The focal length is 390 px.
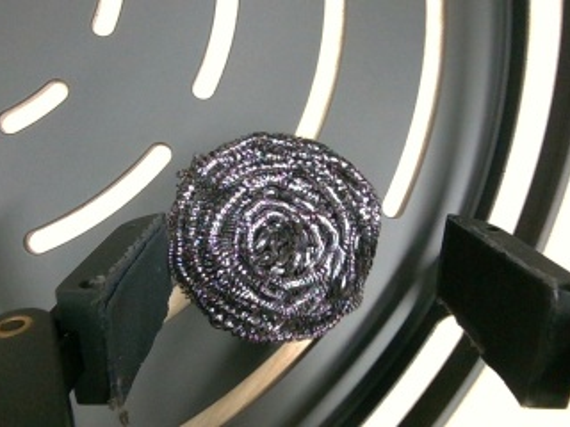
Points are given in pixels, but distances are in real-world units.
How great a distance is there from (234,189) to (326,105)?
2.27 inches

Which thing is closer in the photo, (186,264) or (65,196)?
(186,264)

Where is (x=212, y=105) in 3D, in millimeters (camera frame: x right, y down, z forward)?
(-26, -39, 138)

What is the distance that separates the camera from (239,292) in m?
0.108

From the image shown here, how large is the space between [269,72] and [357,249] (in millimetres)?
74

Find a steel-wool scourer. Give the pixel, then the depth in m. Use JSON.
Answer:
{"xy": [275, 235], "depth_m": 0.109}

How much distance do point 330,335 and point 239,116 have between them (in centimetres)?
8.6

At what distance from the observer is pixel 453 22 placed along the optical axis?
15.5 centimetres

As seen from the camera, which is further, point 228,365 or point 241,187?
point 228,365

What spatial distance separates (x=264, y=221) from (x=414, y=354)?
82 mm

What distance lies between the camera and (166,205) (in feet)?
0.438

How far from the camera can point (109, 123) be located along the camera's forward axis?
0.132m

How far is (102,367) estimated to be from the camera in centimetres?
6.5

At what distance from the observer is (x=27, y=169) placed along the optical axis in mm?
127

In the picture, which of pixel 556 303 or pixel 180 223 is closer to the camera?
pixel 556 303

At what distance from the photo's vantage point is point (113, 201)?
131mm

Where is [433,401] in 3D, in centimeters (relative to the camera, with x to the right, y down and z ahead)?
(5.5, 7.0, 14.5)

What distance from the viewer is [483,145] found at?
15.4 cm
